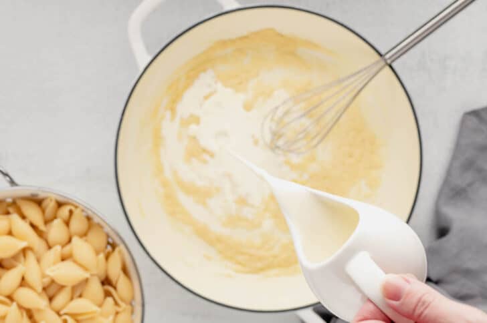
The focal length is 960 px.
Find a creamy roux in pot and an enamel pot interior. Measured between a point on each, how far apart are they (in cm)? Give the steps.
Creamy roux in pot: at (234, 125), depth ≈ 83.6 cm
Enamel pot interior: at (190, 249), depth ≈ 86.0 cm
Difference in the image plane ≈ 11.7 cm
Depth difference = 86.0 − 83.6 = 2.4 cm
Straight-line distance = √(difference in the image plane² + depth difference²) = √(11.7² + 2.4²) = 11.9 cm
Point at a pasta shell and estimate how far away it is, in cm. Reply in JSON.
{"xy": [67, 273], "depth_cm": 77.3}
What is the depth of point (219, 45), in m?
0.837
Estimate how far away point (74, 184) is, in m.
0.839
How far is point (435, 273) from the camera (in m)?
0.827
